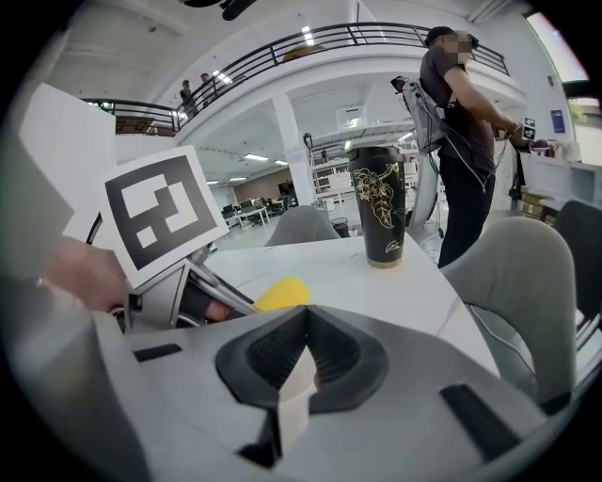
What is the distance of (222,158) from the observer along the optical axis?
3682 millimetres

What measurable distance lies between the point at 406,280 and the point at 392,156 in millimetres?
180

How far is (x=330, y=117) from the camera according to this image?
2.923 m

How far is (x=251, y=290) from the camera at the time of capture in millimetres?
268

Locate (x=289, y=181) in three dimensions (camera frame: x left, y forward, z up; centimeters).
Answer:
(60.3, 521.0, 214.2)

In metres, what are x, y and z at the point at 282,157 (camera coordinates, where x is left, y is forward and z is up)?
(0.864, 5.040, 3.074)

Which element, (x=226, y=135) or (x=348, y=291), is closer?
(x=348, y=291)

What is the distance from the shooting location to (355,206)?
7.590 feet

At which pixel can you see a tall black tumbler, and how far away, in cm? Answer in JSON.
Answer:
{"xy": [380, 216], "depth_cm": 19.2}

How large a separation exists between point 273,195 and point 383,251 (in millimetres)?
5765

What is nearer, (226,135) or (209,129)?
(209,129)

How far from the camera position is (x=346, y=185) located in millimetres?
1971

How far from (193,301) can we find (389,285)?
0.243 meters

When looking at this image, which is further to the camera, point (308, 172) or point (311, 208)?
point (308, 172)

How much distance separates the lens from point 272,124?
269.1cm

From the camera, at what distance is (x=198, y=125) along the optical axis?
6.064 feet

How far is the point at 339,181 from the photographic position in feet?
6.482

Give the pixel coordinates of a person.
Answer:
(464, 132)

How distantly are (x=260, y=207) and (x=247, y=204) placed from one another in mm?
512
